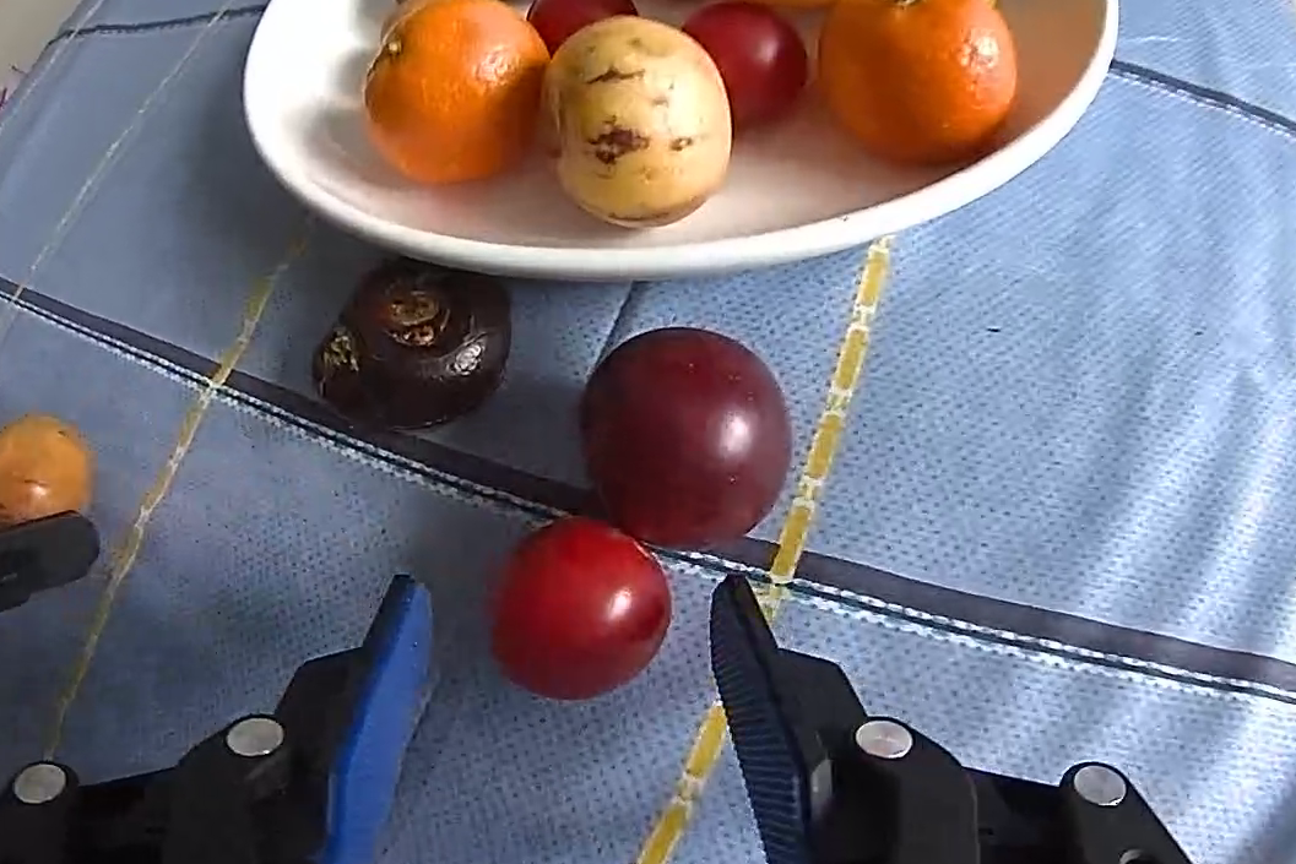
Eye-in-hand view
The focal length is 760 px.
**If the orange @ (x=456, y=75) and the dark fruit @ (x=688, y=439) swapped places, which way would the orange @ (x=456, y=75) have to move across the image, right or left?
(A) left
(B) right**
(B) right

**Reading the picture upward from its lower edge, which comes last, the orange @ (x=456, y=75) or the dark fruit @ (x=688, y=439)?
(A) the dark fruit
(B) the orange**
(B) the orange

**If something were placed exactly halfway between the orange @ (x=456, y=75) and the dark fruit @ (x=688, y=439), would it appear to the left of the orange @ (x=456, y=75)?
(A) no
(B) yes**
(A) no

